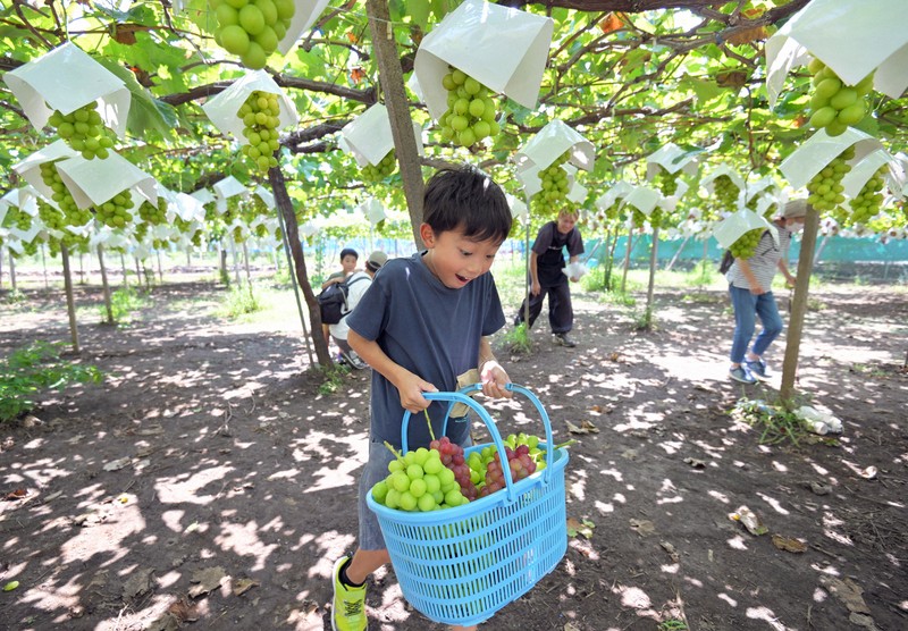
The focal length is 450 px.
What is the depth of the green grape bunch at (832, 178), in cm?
233.4
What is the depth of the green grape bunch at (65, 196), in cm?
255.9
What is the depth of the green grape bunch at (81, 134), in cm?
171.6
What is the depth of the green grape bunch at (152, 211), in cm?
383.2
